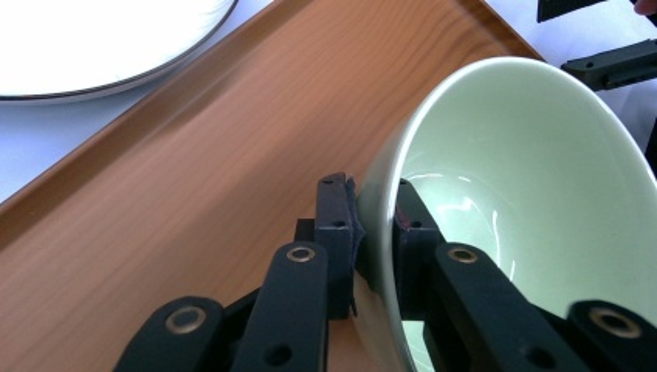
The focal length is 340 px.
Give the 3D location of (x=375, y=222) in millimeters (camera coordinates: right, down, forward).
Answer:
(11, 9, 80)

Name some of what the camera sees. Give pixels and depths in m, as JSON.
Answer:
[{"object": "plate", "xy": [92, 39], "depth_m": 0.147}, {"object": "green bowl", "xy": [533, 179], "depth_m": 0.135}]

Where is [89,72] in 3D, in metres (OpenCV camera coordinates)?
(-0.102, -0.048, 0.141)

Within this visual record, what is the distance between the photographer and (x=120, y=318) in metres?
0.126

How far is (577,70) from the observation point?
0.167 metres

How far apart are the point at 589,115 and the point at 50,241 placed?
19.1 centimetres

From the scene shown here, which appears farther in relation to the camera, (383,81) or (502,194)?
(383,81)

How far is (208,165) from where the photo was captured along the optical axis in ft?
0.500

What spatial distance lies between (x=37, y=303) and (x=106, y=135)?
65 millimetres

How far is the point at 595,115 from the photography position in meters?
0.102

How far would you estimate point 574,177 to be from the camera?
12.2cm

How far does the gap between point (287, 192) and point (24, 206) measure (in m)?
0.099

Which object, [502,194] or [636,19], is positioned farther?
[636,19]

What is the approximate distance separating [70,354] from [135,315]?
0.074 ft

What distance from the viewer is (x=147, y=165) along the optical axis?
144 millimetres

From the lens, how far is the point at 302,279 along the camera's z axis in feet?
0.207

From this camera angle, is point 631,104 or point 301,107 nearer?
point 301,107

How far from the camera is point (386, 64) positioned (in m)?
0.202
